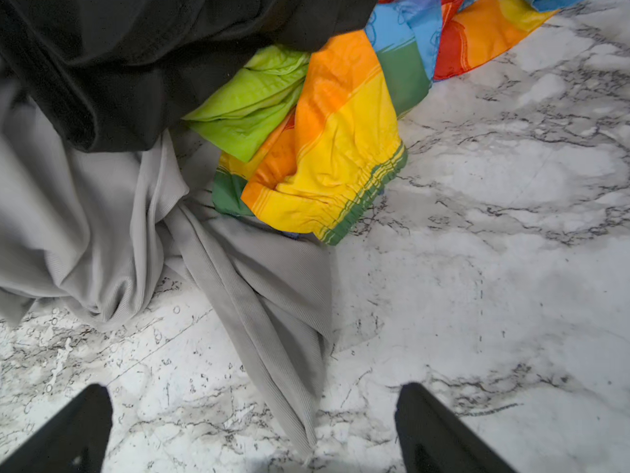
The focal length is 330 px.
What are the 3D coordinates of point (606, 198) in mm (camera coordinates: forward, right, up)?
(256, 190, 25)

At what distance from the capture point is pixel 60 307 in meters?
0.24

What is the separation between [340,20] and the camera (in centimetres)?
20.8

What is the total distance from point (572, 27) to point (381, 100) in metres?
0.21

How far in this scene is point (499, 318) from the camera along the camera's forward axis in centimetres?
23.1

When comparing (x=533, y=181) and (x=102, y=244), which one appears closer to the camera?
(x=102, y=244)

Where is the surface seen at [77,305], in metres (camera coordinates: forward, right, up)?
(0.208, -0.170, -0.047)

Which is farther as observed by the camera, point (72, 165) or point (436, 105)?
point (436, 105)

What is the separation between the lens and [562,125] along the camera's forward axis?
278 millimetres

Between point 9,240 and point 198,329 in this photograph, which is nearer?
point 9,240

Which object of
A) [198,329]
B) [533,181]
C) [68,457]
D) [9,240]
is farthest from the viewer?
[533,181]

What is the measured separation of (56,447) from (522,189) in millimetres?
291

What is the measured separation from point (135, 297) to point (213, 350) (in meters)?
0.07

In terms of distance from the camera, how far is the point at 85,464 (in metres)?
0.07

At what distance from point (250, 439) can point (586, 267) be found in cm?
23.5

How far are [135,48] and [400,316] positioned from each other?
0.703ft

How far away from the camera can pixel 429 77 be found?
25.1 centimetres

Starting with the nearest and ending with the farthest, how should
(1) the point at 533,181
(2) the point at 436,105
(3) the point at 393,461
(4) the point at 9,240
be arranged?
(4) the point at 9,240 → (3) the point at 393,461 → (1) the point at 533,181 → (2) the point at 436,105

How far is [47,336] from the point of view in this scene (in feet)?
0.76

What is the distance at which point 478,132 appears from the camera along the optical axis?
27.9 centimetres

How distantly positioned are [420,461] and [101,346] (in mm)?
234

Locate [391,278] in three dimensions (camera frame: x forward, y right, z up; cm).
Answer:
(24.1, 5.1, -2.6)

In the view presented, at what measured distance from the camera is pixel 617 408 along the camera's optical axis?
0.21 metres
